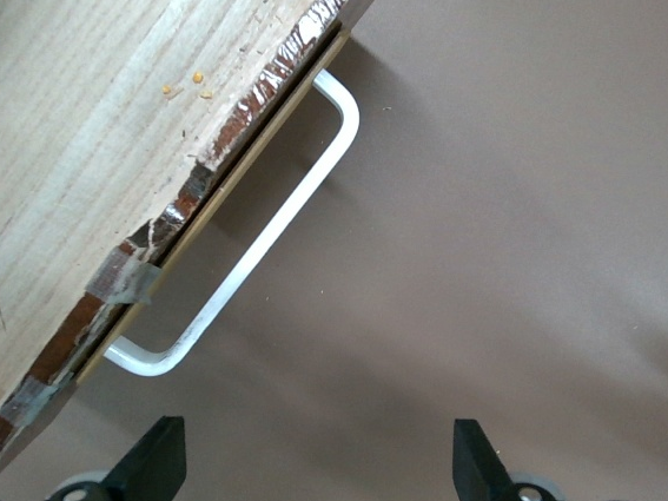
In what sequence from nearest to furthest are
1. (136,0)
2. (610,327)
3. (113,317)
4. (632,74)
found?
1. (113,317)
2. (136,0)
3. (632,74)
4. (610,327)

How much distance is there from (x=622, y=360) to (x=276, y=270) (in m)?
0.30

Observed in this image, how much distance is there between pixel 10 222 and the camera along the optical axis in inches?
9.30

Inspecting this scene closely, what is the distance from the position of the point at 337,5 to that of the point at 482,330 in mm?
289

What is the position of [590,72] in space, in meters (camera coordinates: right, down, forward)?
(0.199, -0.138, 0.347)

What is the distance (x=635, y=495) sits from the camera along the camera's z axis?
1.306 feet

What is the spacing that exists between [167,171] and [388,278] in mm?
194

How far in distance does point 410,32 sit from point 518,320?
0.24 meters

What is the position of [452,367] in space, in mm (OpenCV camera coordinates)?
(100, 98, 379)

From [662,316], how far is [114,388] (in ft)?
1.52

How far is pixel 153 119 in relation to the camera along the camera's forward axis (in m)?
0.23

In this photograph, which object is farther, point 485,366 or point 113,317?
point 485,366

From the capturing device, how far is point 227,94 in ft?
0.76

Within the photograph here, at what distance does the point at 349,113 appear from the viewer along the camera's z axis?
201 millimetres

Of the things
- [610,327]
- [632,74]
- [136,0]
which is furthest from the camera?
[610,327]

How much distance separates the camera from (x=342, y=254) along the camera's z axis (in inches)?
14.31

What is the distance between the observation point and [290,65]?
0.547 ft

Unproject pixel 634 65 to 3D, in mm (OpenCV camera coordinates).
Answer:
(233, -144, 347)

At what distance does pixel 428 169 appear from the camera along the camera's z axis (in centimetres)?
35.5

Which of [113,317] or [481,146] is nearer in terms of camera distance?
[113,317]

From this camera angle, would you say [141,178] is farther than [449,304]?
No

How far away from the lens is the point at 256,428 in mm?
383

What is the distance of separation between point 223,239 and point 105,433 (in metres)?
0.19
